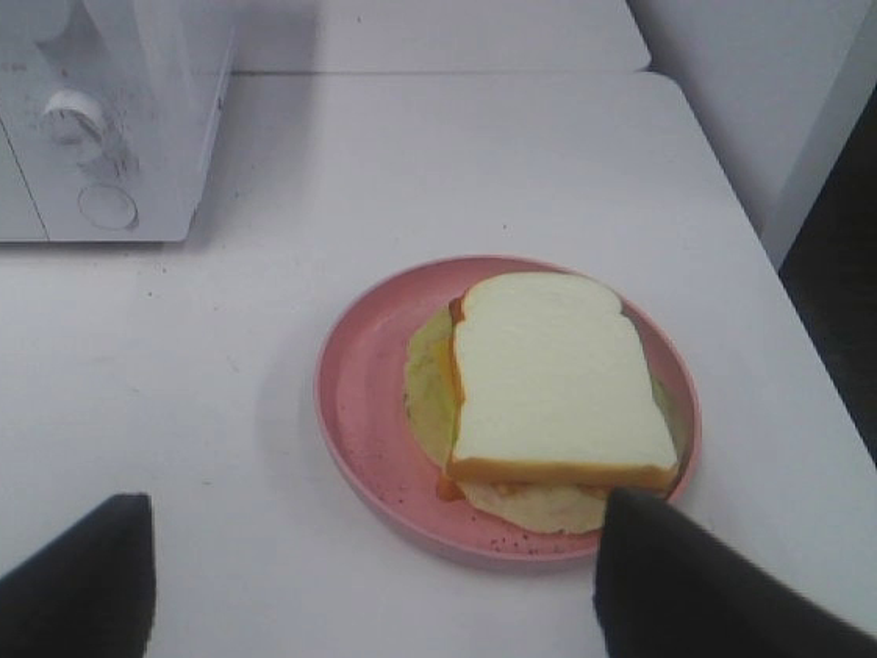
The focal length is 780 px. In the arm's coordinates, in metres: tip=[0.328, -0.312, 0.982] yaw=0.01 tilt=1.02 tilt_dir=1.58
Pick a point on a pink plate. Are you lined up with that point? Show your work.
Pink plate: pixel (363, 424)
Spot straight below the gripper: below the image
Error right in the image: about 0.000 m
Error up in the image: about 0.184 m
Image right, in the arm's axes = (cos(yaw), sin(yaw)) = (cos(0.01), sin(0.01)) = (1.000, 0.010)
Image up, in the arm's axes = (-sin(yaw), cos(yaw)) = (-0.010, 1.000)
Move = error right * image right + error up * image up = 0.000 * (1.000, 0.010) + 0.184 * (-0.010, 1.000) = (-0.002, 0.184) m
Goal = tip + move = (0.328, -0.312) + (-0.002, 0.184) = (0.326, -0.128) m
Length of the move = sqrt((-0.002)^2 + 0.184^2) = 0.184 m
Lined up (within 0.02 m)? 0.184 >= 0.02, so no
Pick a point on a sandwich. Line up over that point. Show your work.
Sandwich: pixel (551, 382)
Spot straight below the gripper: below the image
Error right in the image: about 0.095 m
Error up in the image: about 0.178 m
Image right, in the arm's axes = (cos(yaw), sin(yaw)) = (cos(0.01), sin(0.01)) = (1.000, 0.010)
Image up, in the arm's axes = (-sin(yaw), cos(yaw)) = (-0.010, 1.000)
Move = error right * image right + error up * image up = 0.095 * (1.000, 0.010) + 0.178 * (-0.010, 1.000) = (0.093, 0.179) m
Goal = tip + move = (0.328, -0.312) + (0.093, 0.179) = (0.421, -0.133) m
Length of the move = sqrt(0.093^2 + 0.179^2) = 0.202 m
Lined up to begin with (within 0.02 m)? 0.202 >= 0.02, so no
